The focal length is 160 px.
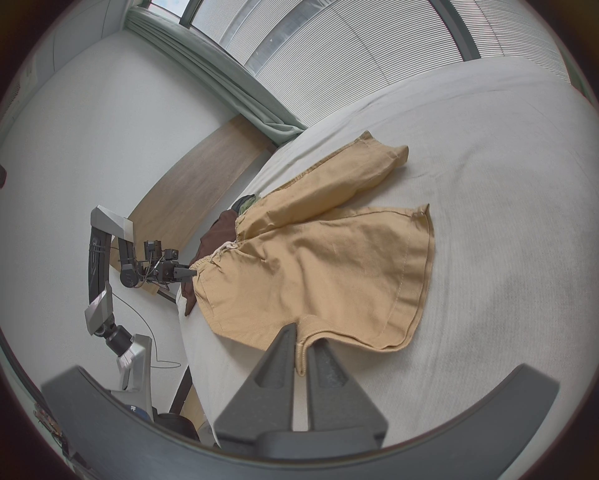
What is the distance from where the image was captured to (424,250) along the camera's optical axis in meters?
0.121

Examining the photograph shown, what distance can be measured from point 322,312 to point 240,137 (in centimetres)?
142.5

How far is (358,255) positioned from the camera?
0.166 metres

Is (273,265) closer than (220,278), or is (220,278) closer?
(273,265)

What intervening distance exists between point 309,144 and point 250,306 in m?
0.695

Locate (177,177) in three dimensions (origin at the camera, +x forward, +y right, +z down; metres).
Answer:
(0.859, -0.786, -0.411)

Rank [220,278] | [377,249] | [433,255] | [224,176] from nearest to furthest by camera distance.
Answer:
[433,255], [377,249], [220,278], [224,176]

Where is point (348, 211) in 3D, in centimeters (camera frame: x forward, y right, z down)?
(23.0, 7.4, -4.3)

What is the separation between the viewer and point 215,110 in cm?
101.2

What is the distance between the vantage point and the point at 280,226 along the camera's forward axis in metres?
0.302

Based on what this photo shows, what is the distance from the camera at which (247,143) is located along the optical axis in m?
1.171

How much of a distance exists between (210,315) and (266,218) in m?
0.207

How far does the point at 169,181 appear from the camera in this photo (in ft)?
2.711

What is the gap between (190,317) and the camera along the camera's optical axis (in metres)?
0.439

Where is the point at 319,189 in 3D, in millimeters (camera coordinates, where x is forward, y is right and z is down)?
(241, 32, -79)

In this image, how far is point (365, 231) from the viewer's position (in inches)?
6.83

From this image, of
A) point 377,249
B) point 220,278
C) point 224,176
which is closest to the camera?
point 377,249

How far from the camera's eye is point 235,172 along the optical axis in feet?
3.653

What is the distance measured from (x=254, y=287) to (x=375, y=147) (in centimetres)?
35.1

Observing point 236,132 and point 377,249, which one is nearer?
point 377,249

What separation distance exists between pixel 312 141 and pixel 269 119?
27.82 inches

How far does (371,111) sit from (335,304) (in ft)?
2.184

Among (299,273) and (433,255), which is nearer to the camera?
(433,255)
